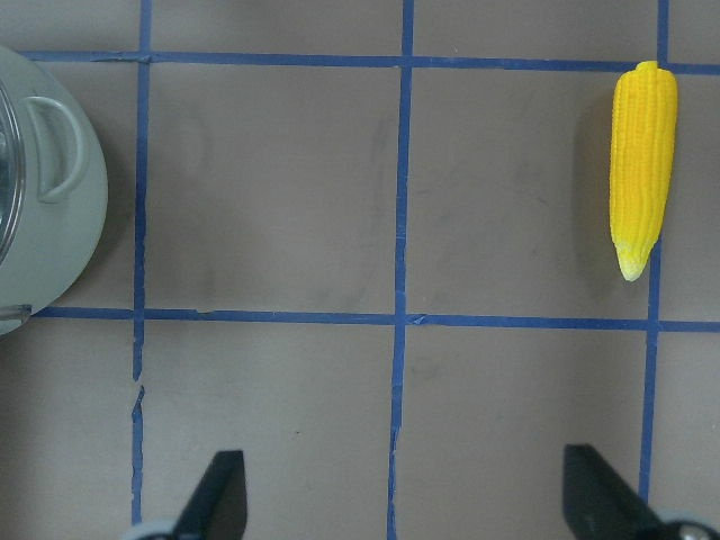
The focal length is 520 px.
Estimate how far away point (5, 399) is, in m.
0.493
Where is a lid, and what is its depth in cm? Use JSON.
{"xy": [11, 145], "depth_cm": 34.4}
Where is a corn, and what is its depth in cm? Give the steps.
Pixel: (646, 90)
Edge pixels: (638, 277), (646, 62)
Apparent span = sqrt((646 - 638)^2 + (277 - 62)^2) = 215 px
True span: about 18.3 cm
Distance from the camera = focal length * true span / apparent span = 520 * 18.3 / 215 = 44.3 cm
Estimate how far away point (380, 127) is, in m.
0.480
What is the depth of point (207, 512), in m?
0.113
